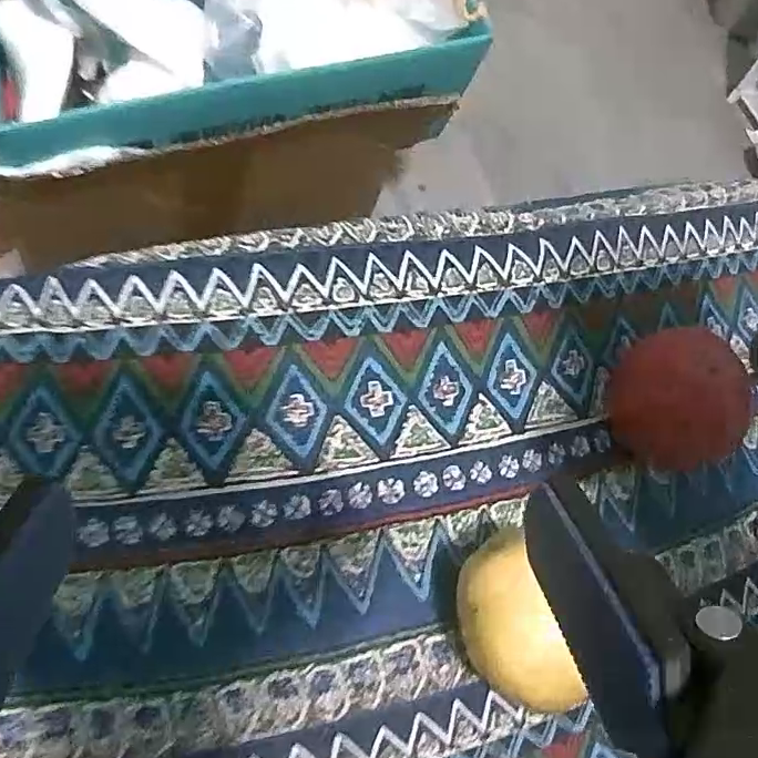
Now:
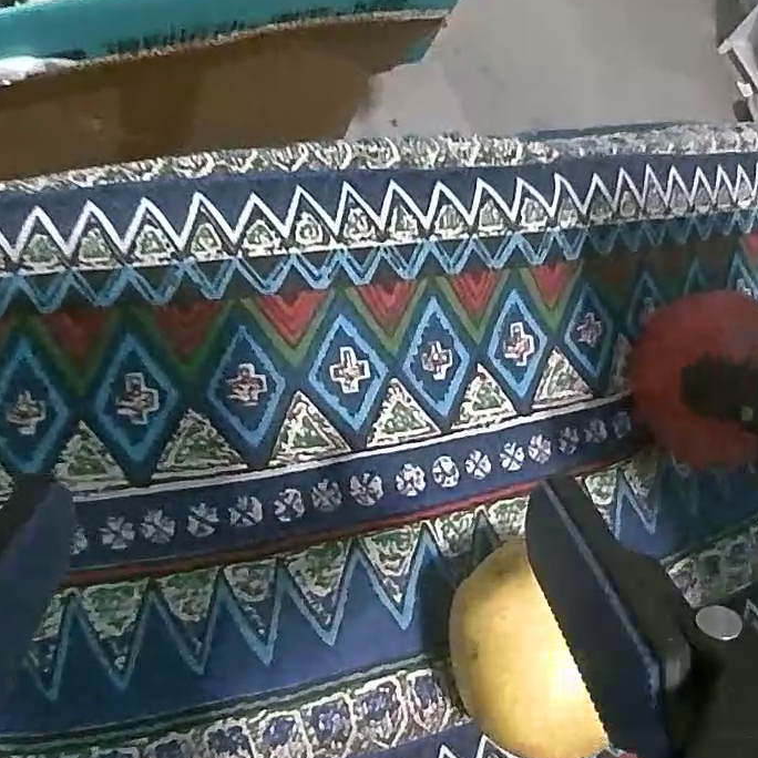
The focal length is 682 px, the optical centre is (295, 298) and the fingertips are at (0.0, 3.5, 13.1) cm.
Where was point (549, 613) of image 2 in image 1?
[546, 605]
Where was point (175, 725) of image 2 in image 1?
[240, 675]
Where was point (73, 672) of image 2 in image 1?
[162, 631]
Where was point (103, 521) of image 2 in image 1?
[187, 514]
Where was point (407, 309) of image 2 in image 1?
[421, 351]
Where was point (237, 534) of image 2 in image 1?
[290, 525]
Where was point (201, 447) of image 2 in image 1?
[262, 457]
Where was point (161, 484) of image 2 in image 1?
[233, 486]
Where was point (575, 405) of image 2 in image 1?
[561, 425]
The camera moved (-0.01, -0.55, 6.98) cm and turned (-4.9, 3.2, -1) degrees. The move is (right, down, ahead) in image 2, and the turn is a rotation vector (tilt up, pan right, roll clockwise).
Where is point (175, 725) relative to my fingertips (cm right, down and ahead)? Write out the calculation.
Match in image 1: (240, 675)
Lens distortion: too large to triangulate
Depth by eye ≈ 18.0 cm
Right of the camera ≈ -3.7 cm
Down from the camera ≈ 13.3 cm
Offset = (right, down, depth) − fingertips = (-3.7, 13.3, 18.0) − (0.0, 3.5, 13.1) = (-3.7, 9.8, 4.9) cm
Would closing now pinch that exact spot? no
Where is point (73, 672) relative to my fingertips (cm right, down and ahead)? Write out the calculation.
Match in image 1: (162, 631)
Lens distortion: too large to triangulate
Depth by eye ≈ 17.7 cm
Right of the camera ≈ -6.8 cm
Down from the camera ≈ 11.4 cm
Offset = (right, down, depth) − fingertips = (-6.8, 11.4, 17.7) − (0.0, 3.5, 13.1) = (-6.8, 7.9, 4.6) cm
Would closing now pinch that exact spot? no
